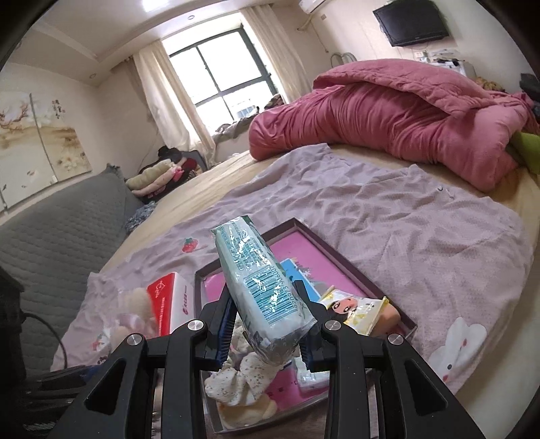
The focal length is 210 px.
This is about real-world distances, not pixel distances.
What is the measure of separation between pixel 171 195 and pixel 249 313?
1774 millimetres

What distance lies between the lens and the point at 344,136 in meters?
0.717

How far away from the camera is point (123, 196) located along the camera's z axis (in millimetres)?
1502

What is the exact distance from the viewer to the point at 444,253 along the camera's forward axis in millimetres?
208

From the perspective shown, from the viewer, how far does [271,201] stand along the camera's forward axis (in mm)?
577

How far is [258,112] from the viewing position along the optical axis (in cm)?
281.9

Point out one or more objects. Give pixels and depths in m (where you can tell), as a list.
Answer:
- scrunchie (243, 381)
- tissue pack (260, 287): 0.086 m
- quilt (387, 114): 0.433 m
- wipes packet (351, 312): 0.178 m

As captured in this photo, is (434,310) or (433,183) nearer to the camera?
(434,310)

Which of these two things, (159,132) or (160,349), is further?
(159,132)

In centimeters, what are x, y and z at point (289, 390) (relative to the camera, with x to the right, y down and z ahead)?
(2.4, 17.0, 17.3)

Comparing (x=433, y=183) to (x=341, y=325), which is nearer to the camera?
(x=341, y=325)

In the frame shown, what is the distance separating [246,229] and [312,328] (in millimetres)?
61

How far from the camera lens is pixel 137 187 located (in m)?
1.745

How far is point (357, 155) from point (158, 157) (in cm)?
269.8

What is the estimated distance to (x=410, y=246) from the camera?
24.5cm

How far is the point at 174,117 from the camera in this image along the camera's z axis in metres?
2.311

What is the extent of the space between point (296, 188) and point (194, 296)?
42.2 cm

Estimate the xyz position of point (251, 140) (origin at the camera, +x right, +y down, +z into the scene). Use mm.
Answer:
(-88, -517, 1117)
